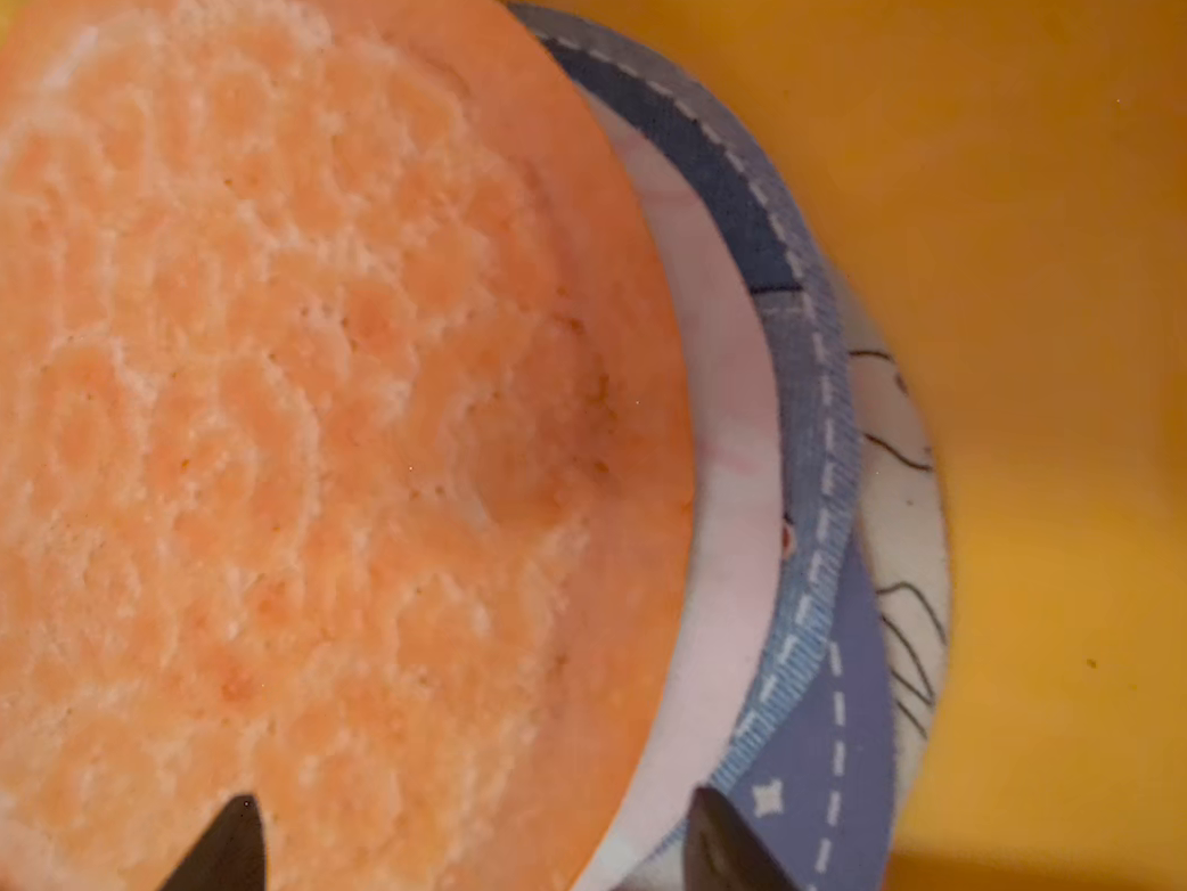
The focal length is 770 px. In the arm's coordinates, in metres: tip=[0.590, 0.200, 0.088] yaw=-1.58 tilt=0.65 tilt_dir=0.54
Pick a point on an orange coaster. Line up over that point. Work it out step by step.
Orange coaster: at (276, 452)
Where the gripper would land: (564, 752)
Error right in the picture ≈ -0.056 m
Error up in the picture ≈ 0.045 m
Picture right, in the arm's axes = (cos(yaw), sin(yaw)) = (cos(-1.58), sin(-1.58)) = (-0.009, -1.000)
Picture up, in the arm's axes = (-sin(yaw), cos(yaw)) = (1.000, -0.009)
Move = error right × picture right + error up × picture up = -0.056 × (-0.009, -1.000) + 0.045 × (1.000, -0.009) = (0.046, 0.056) m
New position = tip + move = (0.590, 0.200) + (0.046, 0.056) = (0.636, 0.256) m
Length of the move = √(0.046² + 0.056²) = 0.072 m
Lined up before the move (within 0.02 m)? 0.072 ≥ 0.02, so no
